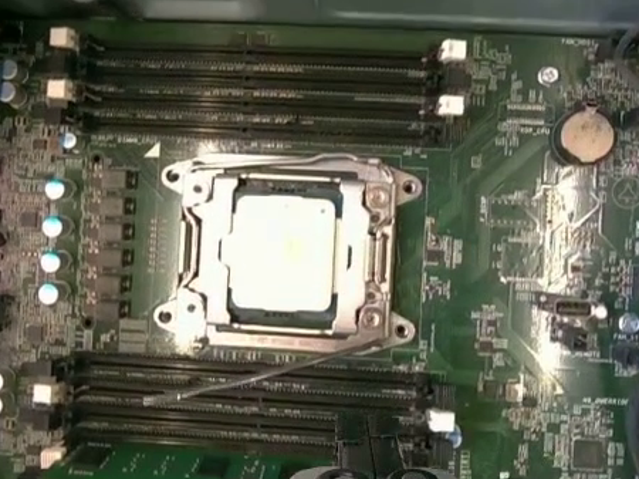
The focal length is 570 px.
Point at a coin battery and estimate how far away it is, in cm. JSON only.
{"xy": [584, 134], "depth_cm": 21.3}
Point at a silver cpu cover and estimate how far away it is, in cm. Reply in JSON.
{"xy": [203, 259], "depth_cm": 21.8}
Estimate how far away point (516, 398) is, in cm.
21.7
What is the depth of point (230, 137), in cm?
22.2
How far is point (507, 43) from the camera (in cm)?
22.1
